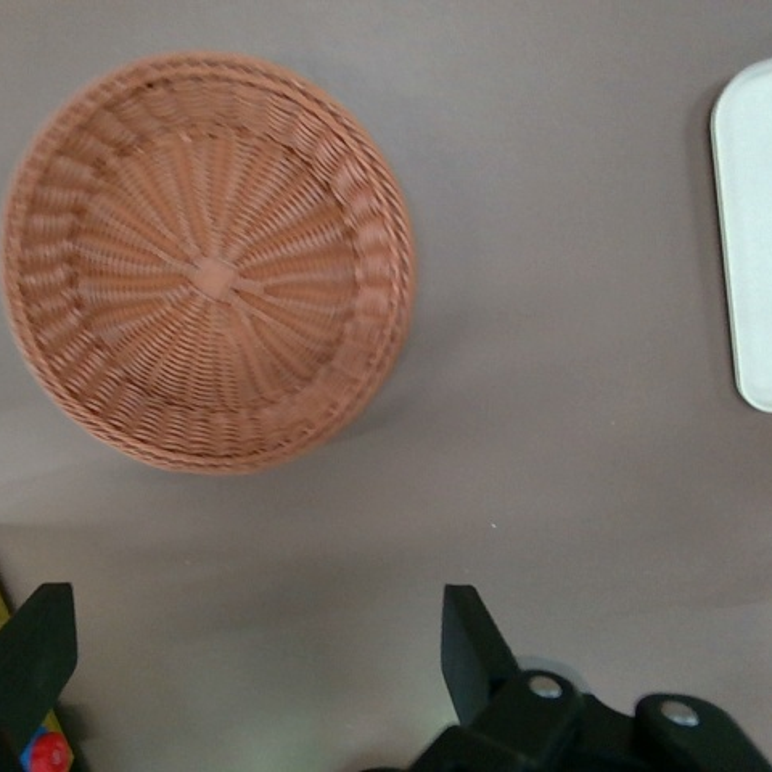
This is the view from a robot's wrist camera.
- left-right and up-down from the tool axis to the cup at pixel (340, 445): Not in this picture
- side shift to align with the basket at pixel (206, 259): 6 centimeters to the left
